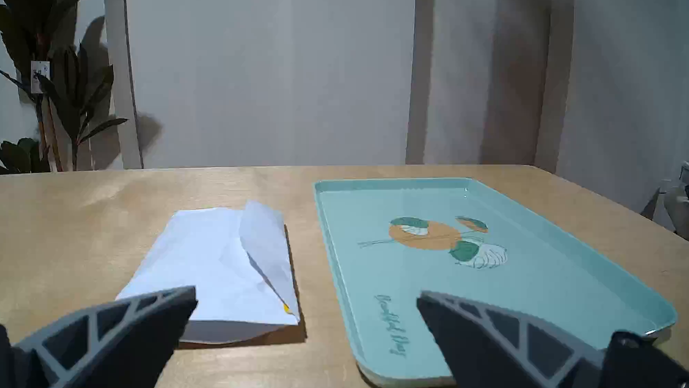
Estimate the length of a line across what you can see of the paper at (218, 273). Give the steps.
Actual span ≈ 11.9 cm
Edges: (124, 287), (289, 264)
Span in pixels = √((289 − 124)² + (287 − 264)²) = 167 px
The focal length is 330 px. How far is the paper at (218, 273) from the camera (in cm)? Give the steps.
Distance = focal length × actual span ÷ span in pixels = 330 × 11.9 ÷ 167 = 23.5 cm
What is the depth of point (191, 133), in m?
1.634
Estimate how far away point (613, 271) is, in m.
0.240
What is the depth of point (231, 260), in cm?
24.0
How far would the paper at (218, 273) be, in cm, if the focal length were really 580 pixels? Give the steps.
Distance = focal length × actual span ÷ span in pixels = 580 × 11.9 ÷ 167 = 41.3 cm
